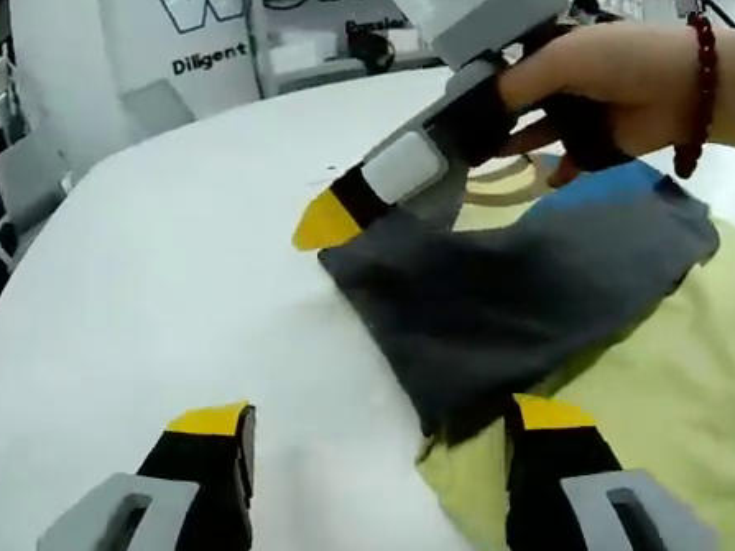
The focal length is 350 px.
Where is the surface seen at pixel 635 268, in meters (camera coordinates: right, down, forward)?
(0.170, -0.001, 0.174)

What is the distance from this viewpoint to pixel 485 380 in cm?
13.3

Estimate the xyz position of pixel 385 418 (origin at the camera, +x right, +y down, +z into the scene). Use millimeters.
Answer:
(8, 63, 145)

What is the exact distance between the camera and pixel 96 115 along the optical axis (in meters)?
1.470

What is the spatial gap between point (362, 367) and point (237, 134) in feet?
1.741

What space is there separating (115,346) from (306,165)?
10.86 inches

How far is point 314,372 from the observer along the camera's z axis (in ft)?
0.553

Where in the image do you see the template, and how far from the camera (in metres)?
[526,306], 0.166 metres

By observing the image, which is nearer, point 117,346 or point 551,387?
point 551,387

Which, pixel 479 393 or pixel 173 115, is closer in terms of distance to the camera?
pixel 479 393

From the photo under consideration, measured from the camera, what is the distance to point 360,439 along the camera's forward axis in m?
0.138

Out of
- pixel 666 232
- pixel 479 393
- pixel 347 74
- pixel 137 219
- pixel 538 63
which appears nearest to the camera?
pixel 538 63

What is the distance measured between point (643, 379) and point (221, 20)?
265.4 cm

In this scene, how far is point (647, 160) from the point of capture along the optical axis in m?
0.311

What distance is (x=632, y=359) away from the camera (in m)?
0.136

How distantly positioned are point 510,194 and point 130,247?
1.191 ft

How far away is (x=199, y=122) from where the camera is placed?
0.729 metres

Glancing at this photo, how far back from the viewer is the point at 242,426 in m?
0.096
